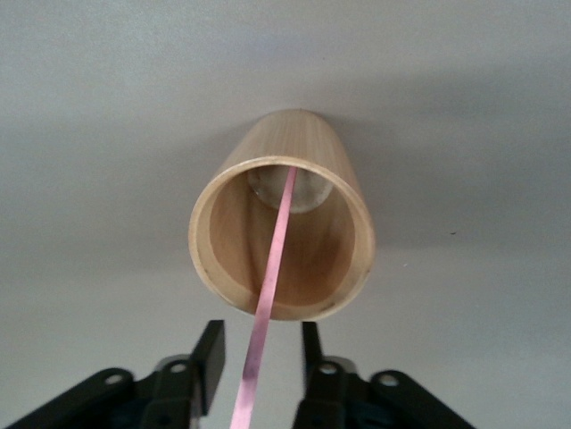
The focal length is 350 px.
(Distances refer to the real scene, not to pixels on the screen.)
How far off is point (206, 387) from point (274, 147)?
0.317 feet

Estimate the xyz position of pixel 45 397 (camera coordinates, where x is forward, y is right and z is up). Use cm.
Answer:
(39.0, -27.6, -20.7)

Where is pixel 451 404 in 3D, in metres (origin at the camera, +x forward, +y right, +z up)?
(0.370, 0.177, -0.204)

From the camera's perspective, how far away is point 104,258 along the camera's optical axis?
30.7 cm

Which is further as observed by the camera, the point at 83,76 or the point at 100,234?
the point at 100,234

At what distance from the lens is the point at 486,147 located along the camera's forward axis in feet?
0.83

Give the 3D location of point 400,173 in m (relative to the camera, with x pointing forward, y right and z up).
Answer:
(0.263, 0.086, 0.032)

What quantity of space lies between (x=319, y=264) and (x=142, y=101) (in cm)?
17.4

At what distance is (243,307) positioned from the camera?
0.540 feet

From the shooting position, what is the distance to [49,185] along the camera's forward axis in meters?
0.28

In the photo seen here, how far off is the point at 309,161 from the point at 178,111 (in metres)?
0.16

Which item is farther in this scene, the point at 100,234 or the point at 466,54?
the point at 100,234

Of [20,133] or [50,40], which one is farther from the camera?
[20,133]

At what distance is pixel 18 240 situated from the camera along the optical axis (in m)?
0.30

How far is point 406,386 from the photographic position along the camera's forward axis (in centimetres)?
10.5

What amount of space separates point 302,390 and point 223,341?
0.25 meters

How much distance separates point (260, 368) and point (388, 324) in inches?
5.45

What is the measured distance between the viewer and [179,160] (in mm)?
265

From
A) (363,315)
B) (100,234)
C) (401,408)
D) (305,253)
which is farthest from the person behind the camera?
(363,315)

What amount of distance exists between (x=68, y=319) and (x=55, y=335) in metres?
0.03

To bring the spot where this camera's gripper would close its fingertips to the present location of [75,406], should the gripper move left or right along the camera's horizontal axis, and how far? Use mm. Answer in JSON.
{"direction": "left", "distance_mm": 48}

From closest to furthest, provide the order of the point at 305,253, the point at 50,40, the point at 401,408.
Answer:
the point at 401,408 → the point at 305,253 → the point at 50,40

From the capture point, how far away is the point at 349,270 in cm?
16.1

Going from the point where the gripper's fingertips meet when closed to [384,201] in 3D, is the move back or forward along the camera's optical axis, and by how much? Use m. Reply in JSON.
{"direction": "forward", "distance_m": 0.110}

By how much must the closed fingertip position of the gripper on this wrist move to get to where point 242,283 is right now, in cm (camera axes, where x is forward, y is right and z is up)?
(1.1, -1.2, 2.5)

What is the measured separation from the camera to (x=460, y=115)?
243mm

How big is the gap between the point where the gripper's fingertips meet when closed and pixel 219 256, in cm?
4.6
